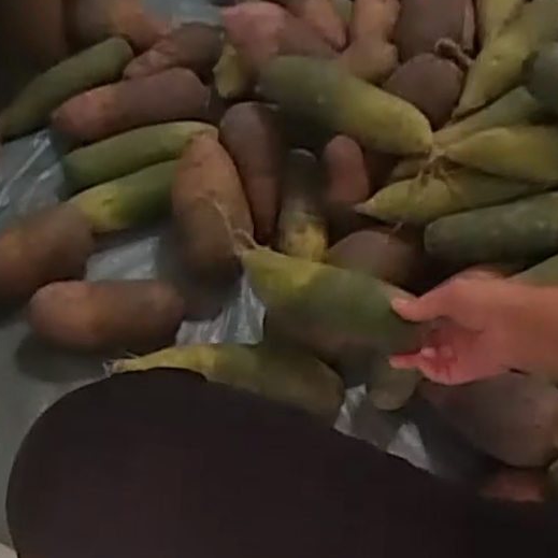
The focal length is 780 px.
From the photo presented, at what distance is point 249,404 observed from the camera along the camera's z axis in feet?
1.109

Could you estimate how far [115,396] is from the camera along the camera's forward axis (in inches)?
12.70

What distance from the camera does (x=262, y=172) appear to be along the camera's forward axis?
0.911 metres

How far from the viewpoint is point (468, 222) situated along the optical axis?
0.839 meters

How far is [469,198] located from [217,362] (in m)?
0.318

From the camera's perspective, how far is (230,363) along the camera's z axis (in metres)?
0.719

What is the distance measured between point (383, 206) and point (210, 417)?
55.9 cm

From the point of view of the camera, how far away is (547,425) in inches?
28.10

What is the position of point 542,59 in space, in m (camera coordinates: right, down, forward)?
(0.235, -0.193, 0.794)

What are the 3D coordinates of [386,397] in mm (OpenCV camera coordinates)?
(103, 117, 766)

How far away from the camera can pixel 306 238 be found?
87.5 centimetres

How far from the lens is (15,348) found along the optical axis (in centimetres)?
78.0

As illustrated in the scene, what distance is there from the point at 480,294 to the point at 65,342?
397 millimetres

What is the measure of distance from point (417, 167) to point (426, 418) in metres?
0.263

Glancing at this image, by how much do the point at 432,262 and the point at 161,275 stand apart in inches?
11.19

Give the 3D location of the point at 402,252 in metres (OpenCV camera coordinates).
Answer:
(0.125, -0.023, 0.847)

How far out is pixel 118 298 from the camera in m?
0.766

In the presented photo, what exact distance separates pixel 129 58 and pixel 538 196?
50.8 cm
